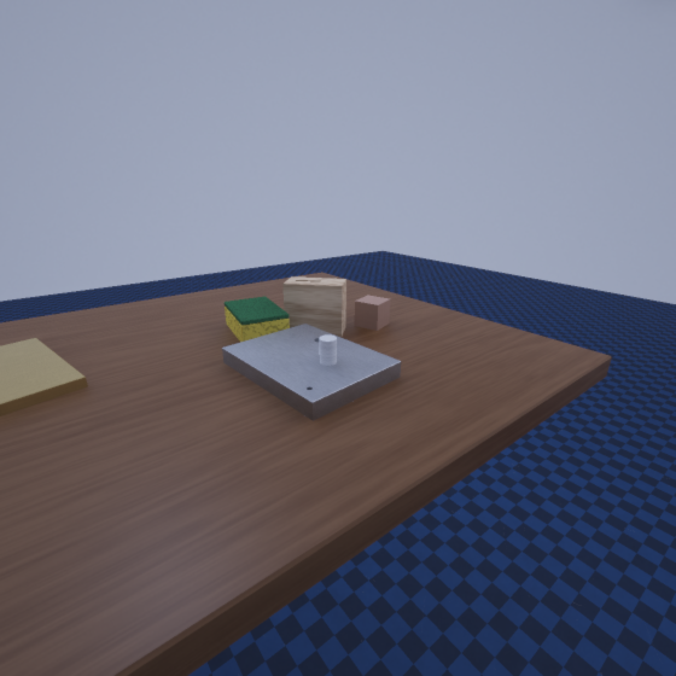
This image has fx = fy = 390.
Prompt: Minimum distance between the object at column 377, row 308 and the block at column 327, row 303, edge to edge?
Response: 0.5 inches

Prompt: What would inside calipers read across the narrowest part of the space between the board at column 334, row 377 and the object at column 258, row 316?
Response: 0.3 inches

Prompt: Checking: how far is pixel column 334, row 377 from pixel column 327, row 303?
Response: 6.3 inches

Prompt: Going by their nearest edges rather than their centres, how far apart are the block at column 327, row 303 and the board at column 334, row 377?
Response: 0.3 inches

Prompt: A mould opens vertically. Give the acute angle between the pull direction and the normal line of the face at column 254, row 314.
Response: 2 deg

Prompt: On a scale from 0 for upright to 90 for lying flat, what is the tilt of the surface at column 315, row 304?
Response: 0 deg

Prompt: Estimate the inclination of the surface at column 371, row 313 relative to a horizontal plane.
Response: 90 deg

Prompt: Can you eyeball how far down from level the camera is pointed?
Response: 22 deg

